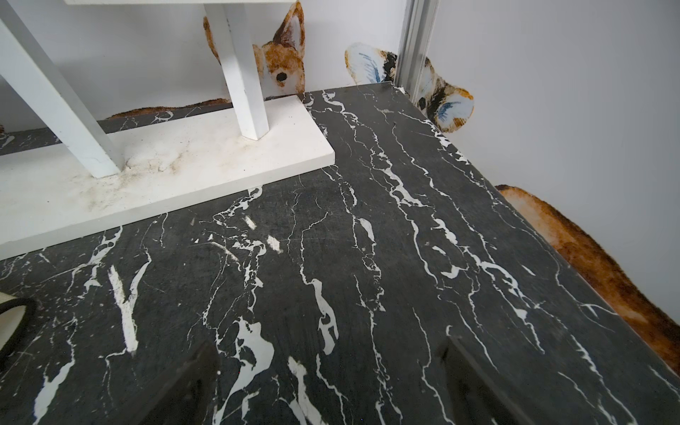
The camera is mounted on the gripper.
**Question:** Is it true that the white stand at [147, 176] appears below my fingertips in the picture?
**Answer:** No.

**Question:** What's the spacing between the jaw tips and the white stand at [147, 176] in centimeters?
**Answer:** 26.6 centimetres.

